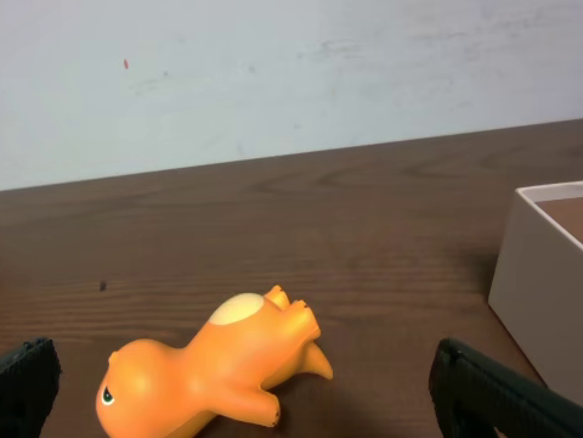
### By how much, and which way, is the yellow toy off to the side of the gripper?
left 37 millimeters

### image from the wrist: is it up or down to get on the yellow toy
down

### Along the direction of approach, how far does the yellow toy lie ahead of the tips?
84 millimeters

